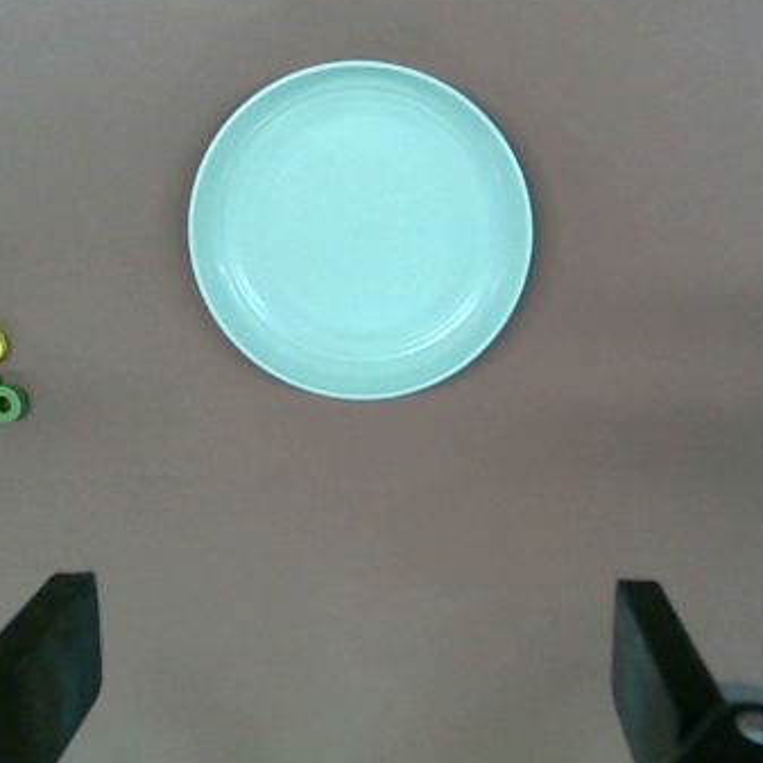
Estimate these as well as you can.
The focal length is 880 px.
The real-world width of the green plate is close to 199 mm.
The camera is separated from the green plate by 525 mm.
